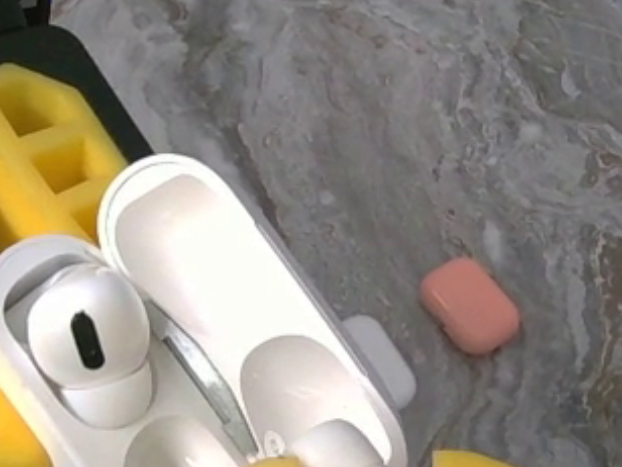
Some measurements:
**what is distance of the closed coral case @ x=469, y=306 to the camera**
The depth of the closed coral case @ x=469, y=306 is 0.467 metres.

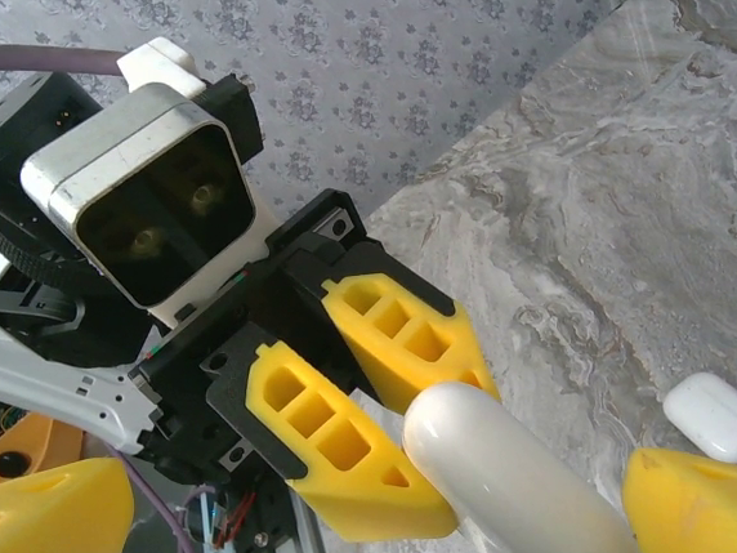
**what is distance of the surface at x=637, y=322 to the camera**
The depth of the surface at x=637, y=322 is 0.409 metres.

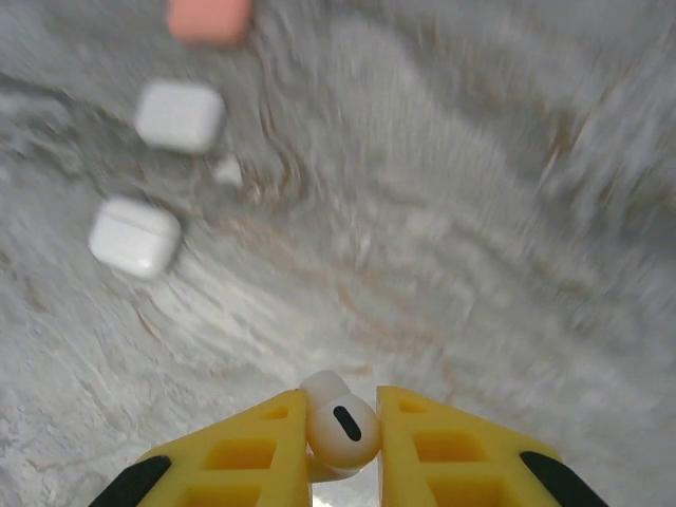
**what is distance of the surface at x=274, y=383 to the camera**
The depth of the surface at x=274, y=383 is 0.235 metres.

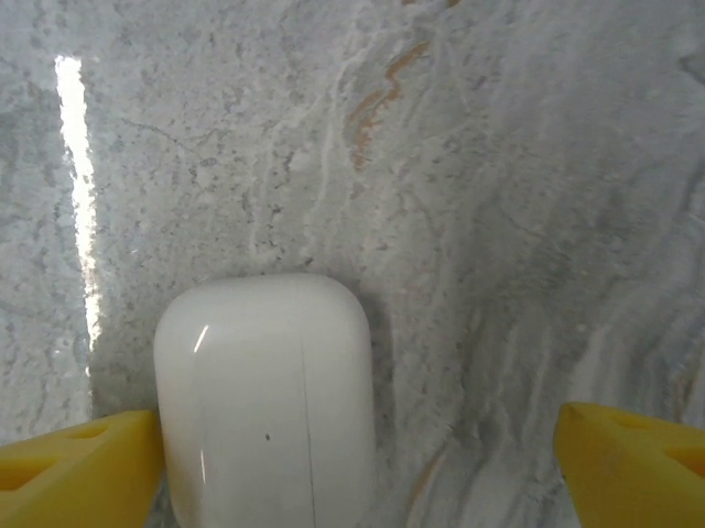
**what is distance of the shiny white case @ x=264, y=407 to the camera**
The depth of the shiny white case @ x=264, y=407 is 0.084 metres.

